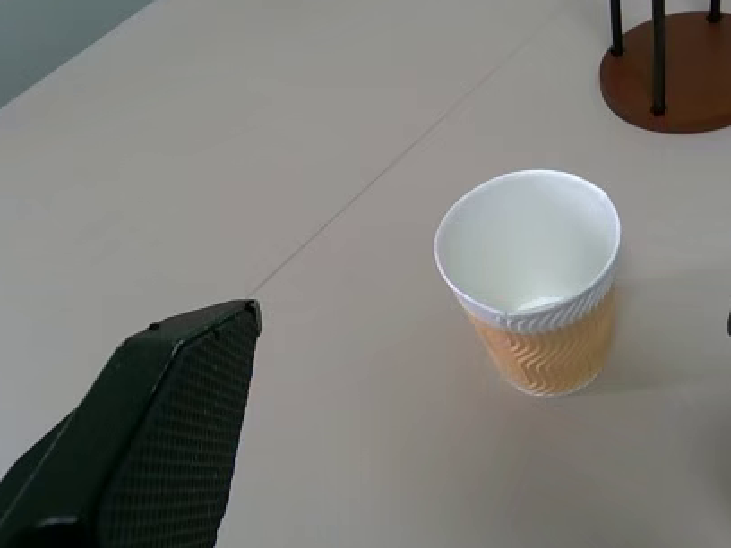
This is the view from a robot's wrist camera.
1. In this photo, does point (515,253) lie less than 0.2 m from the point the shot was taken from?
no
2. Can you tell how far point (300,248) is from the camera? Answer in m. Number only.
0.443
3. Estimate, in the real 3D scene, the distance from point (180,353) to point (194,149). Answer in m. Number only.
0.496
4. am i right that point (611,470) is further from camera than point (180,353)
yes
